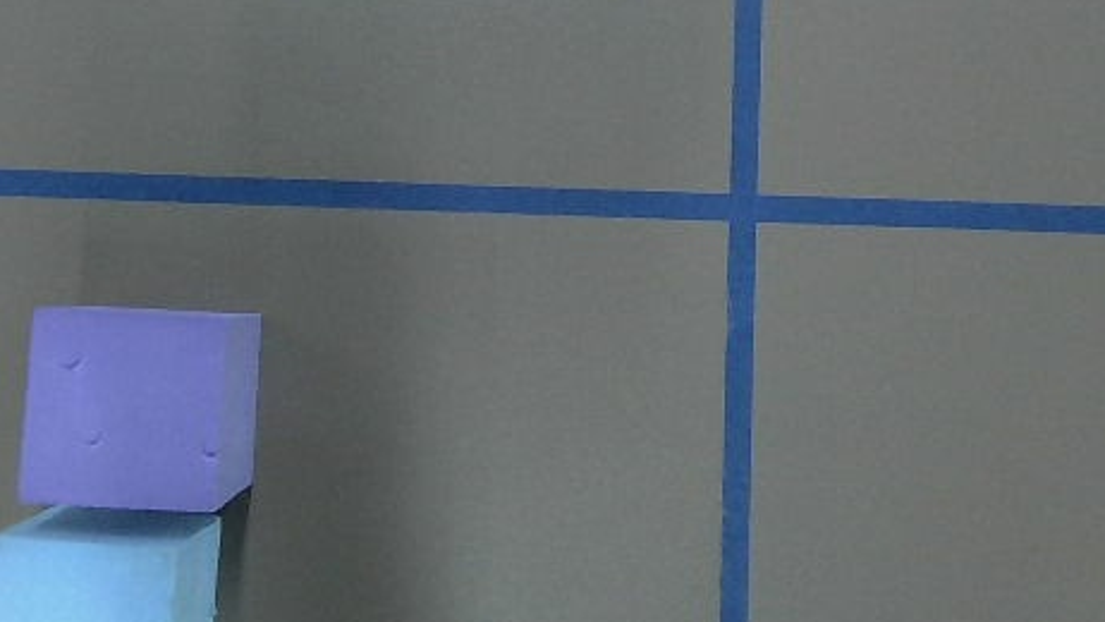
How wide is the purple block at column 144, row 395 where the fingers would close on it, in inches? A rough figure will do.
3 inches

